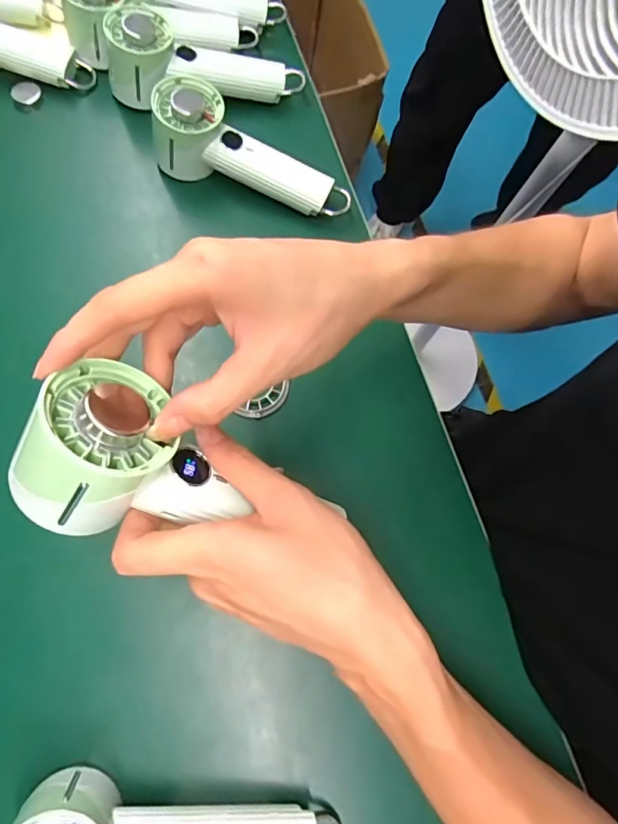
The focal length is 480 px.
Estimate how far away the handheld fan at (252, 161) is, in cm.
43.6
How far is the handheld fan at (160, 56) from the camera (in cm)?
47.4
